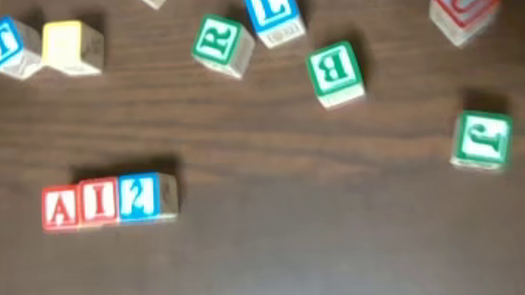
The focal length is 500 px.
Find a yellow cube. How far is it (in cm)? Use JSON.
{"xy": [72, 41], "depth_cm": 35.5}
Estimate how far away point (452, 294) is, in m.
0.327
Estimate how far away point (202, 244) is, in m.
0.361
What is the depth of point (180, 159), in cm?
36.8
